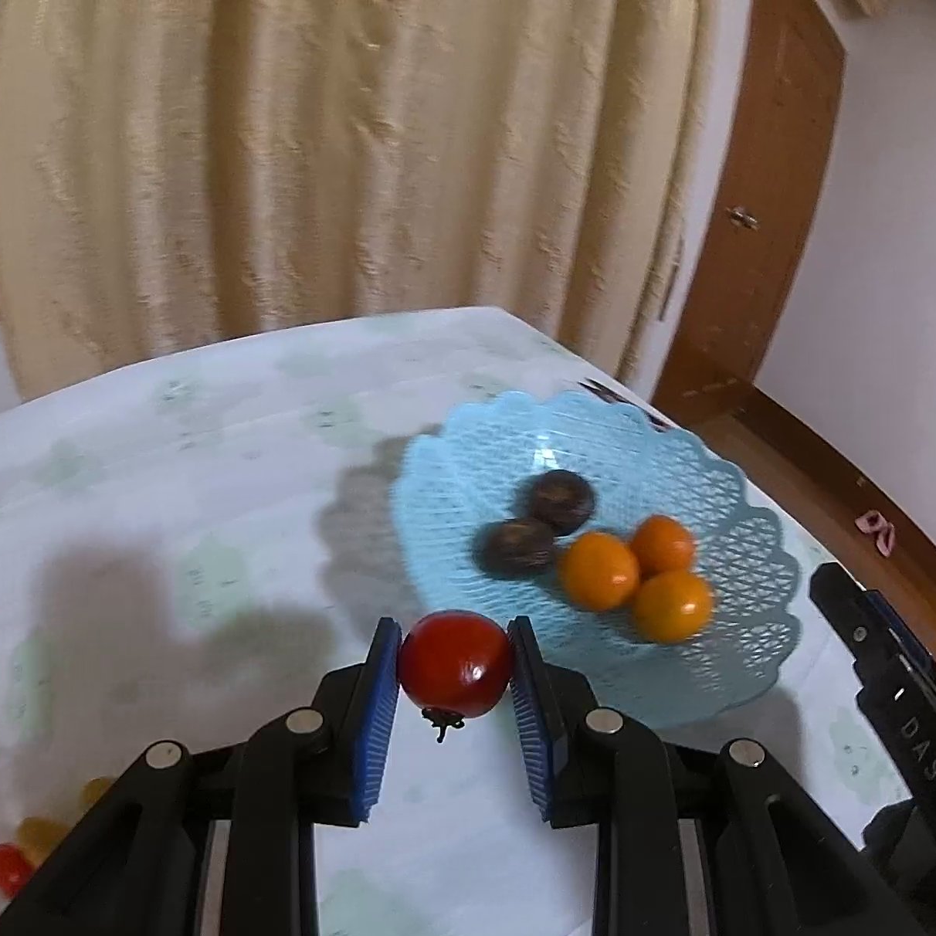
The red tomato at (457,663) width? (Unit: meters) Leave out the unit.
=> 0.030
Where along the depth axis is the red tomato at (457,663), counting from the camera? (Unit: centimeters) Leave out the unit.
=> 11.3
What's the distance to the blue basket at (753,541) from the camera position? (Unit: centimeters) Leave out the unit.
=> 23.9
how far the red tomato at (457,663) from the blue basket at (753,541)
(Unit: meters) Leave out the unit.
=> 0.216
